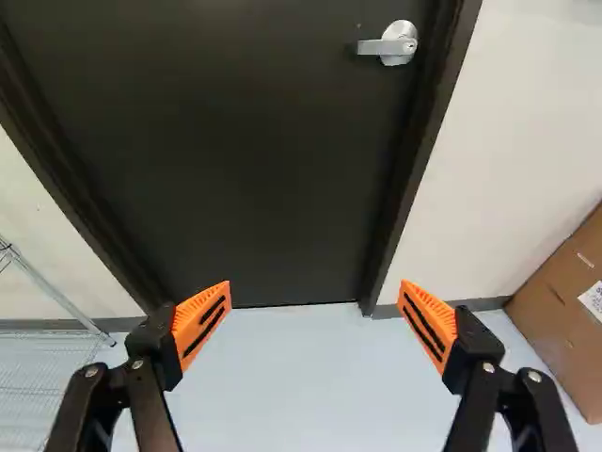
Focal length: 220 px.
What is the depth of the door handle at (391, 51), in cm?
46.0
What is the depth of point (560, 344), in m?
0.822
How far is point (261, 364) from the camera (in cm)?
92.8
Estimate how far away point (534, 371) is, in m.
0.102
